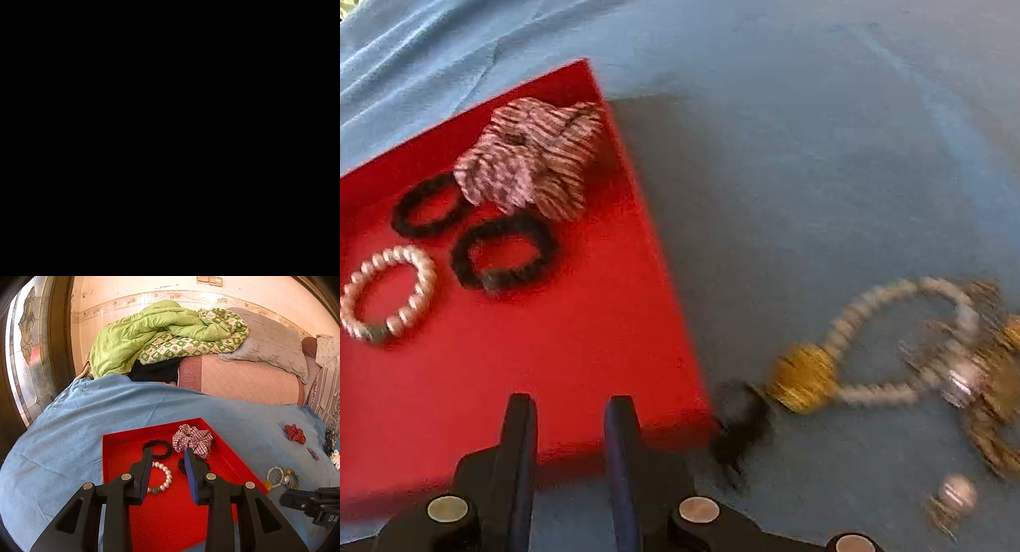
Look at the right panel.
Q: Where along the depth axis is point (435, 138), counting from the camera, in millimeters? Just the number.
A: 305
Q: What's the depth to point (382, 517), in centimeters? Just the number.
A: 18.4
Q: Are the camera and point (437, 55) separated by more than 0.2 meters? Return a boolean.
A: True
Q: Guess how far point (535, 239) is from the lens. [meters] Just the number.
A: 0.257
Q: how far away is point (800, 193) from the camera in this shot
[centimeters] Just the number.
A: 24.3
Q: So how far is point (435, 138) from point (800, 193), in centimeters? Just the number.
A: 23.3
